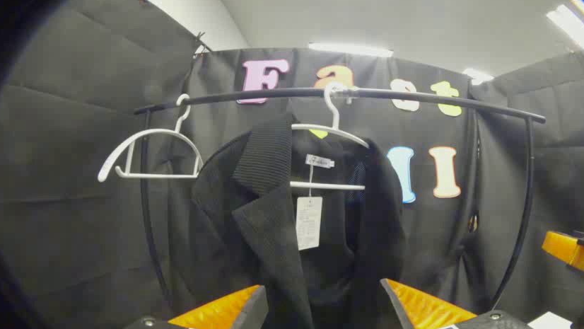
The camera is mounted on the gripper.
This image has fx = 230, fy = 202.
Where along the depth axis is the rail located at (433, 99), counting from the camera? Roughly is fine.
About 33 centimetres.
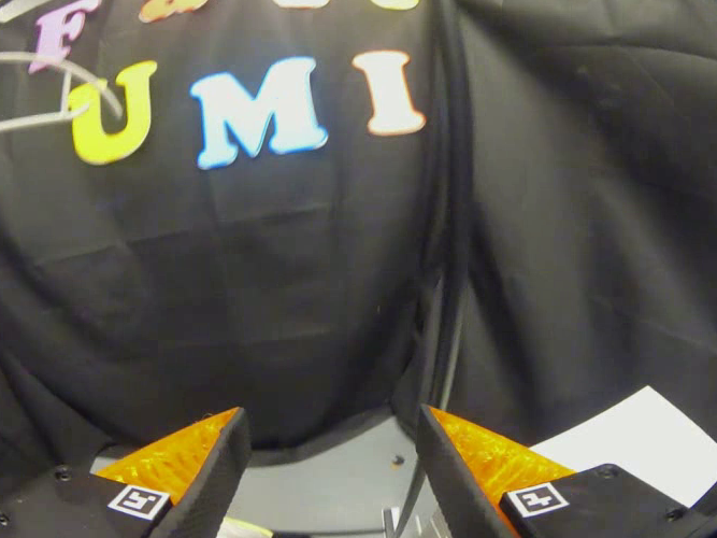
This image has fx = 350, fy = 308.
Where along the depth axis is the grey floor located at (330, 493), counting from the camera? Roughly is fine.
About 86 centimetres.
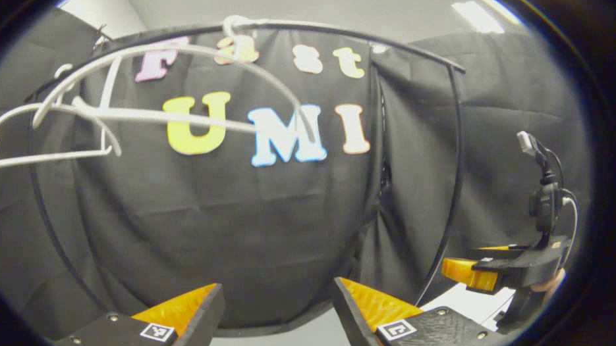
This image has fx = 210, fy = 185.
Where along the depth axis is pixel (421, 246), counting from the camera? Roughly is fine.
About 98 centimetres.
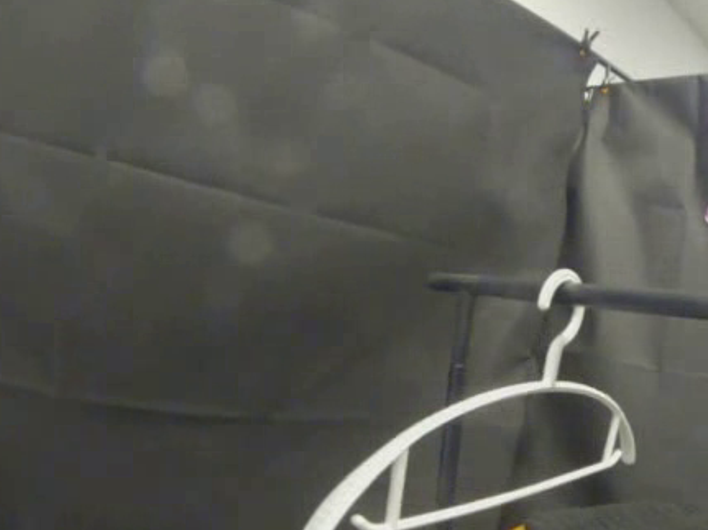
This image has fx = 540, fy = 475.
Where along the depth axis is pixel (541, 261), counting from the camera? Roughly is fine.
About 110 centimetres.
